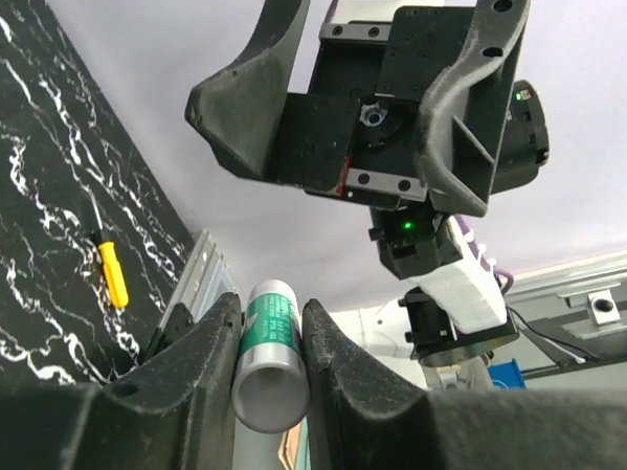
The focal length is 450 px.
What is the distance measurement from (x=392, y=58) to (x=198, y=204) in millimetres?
627

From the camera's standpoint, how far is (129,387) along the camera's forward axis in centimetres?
7.1

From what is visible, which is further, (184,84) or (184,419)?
(184,84)

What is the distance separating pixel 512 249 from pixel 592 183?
0.164 m

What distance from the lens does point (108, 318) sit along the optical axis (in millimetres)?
535

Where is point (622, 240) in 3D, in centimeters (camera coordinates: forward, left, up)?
(81.5, -52.9, -1.0)

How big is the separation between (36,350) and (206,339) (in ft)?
1.386

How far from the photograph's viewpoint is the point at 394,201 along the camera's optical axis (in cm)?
23.1

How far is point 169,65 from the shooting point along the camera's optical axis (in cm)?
67.2

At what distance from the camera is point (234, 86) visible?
179 mm

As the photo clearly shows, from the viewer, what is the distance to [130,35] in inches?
25.52

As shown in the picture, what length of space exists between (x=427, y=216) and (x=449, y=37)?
0.446ft

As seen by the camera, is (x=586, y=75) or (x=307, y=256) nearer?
(x=586, y=75)

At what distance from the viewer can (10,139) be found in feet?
1.536

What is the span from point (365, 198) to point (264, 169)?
0.178ft

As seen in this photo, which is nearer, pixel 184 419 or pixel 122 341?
pixel 184 419

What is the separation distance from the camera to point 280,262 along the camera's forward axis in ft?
2.894

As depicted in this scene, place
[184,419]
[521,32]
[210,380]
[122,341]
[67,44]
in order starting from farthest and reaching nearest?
[67,44] > [122,341] > [521,32] > [210,380] > [184,419]

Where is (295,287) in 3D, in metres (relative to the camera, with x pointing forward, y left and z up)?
(0.918, 0.038, -0.106)

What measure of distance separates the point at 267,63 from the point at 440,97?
0.086 m

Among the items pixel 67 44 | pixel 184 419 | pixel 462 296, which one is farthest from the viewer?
pixel 67 44

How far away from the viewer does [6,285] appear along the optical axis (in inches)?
16.25

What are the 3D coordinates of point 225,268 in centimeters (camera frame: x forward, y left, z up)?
(88.6, 17.5, -6.7)
